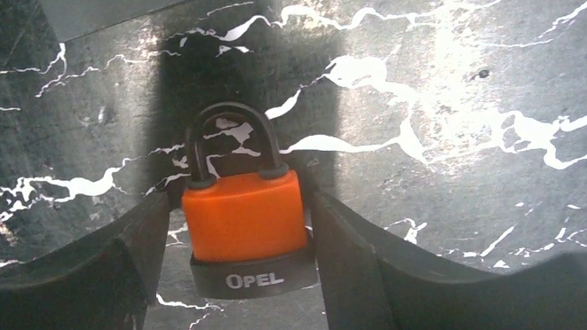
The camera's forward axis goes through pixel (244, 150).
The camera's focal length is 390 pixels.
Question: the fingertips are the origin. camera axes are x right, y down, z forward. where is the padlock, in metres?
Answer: (0.005, 0.017, -0.014)

